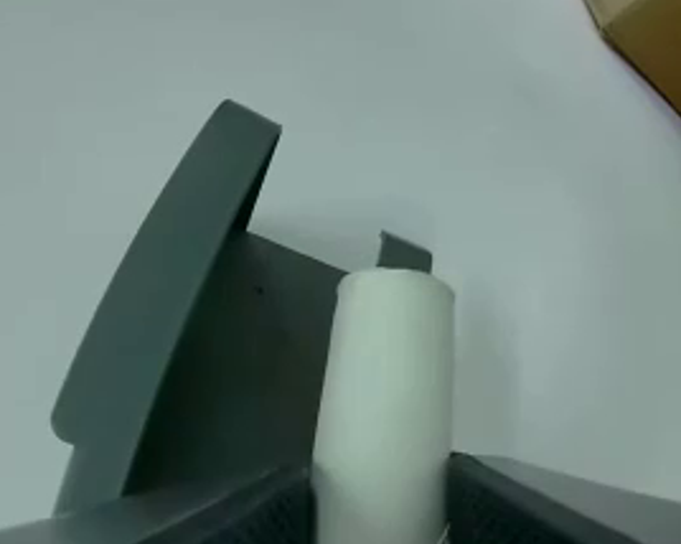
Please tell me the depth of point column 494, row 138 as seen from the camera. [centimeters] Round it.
Its depth is about 31 cm.

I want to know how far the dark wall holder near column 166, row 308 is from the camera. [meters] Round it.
The depth is 0.09 m.

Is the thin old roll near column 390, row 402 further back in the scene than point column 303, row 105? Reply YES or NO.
NO.

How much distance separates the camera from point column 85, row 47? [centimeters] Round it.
I'd estimate 20 cm.

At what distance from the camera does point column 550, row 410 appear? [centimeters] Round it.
About 24 cm.

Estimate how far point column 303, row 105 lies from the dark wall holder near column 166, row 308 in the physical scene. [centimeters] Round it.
~20 cm

